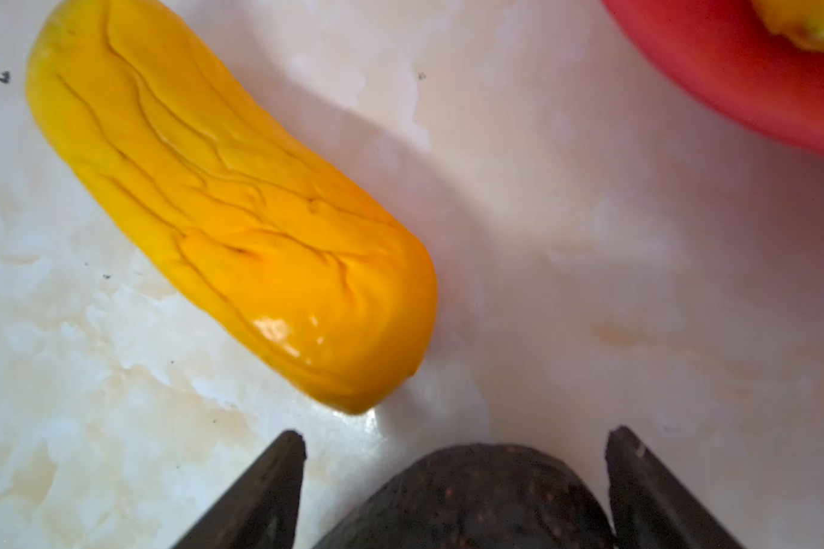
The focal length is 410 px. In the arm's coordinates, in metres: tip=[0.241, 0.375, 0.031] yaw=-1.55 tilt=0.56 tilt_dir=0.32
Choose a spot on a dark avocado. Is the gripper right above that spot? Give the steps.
Dark avocado: at (464, 516)
Going straight down, the gripper lands at: (461, 412)
Error right in the image ≈ 0.005 m
Error up in the image ≈ -0.009 m
Image right, in the arm's axes = (cos(yaw), sin(yaw)) = (cos(-1.55), sin(-1.55)) = (0.021, -1.000)
Image up, in the arm's axes = (-sin(yaw), cos(yaw)) = (1.000, 0.021)
Move = error right × image right + error up × image up = 0.005 × (0.021, -1.000) + (-0.009) × (1.000, 0.021) = (-0.009, -0.005) m
Target = tip + move = (0.241, 0.375) + (-0.009, -0.005) = (0.232, 0.370) m
Length of the move = √((-0.009)² + (-0.005)²) = 0.010 m
Lined up (within 0.02 m)? 0.010 < 0.02, so yes
